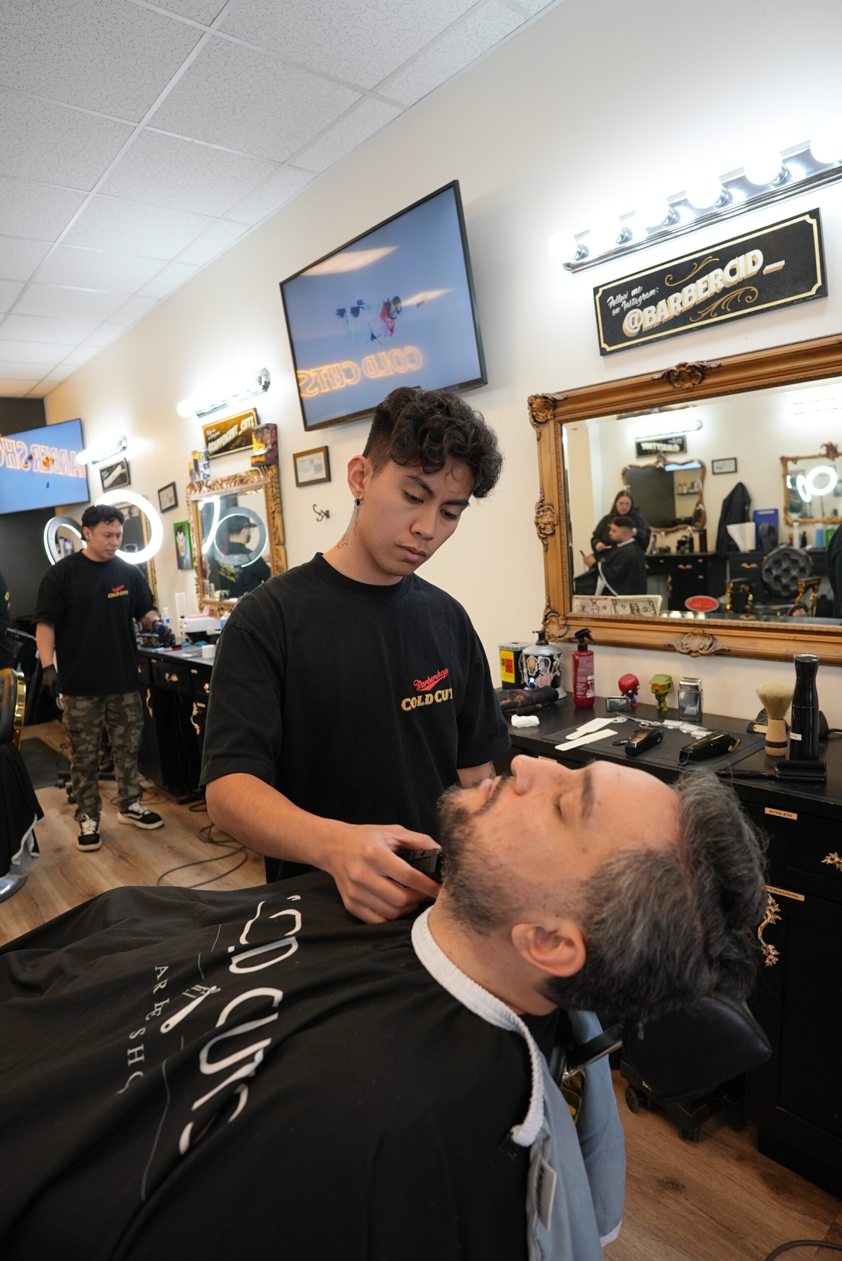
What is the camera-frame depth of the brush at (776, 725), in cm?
168.8
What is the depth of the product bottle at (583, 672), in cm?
223.1
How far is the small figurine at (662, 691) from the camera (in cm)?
211.7
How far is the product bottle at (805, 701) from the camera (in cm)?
169.8
